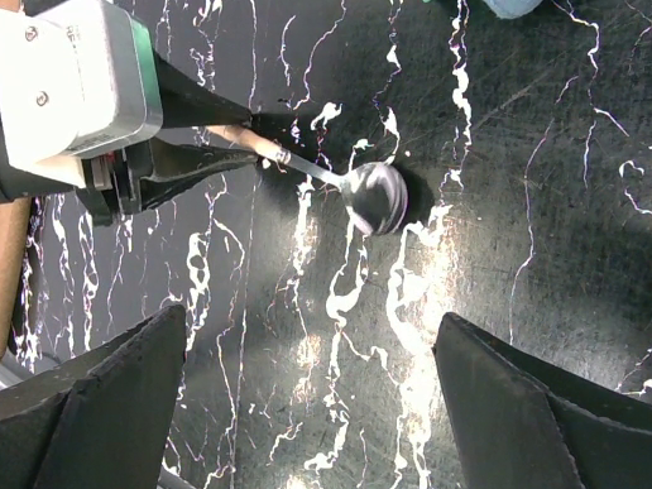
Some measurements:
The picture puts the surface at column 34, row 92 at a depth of 15 cm.
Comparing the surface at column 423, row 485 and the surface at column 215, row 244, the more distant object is the surface at column 215, row 244.
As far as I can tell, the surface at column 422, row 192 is 25 cm from the camera.
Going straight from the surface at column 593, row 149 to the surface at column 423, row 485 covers 19 cm.
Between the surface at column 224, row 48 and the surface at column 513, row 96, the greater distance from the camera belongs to the surface at column 224, row 48.
